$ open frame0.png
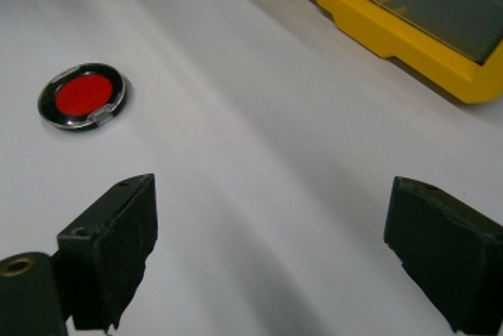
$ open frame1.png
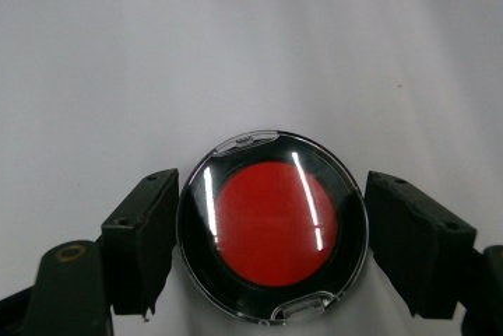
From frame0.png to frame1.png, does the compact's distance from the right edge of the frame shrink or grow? shrink
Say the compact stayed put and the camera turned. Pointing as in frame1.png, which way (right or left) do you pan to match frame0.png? right
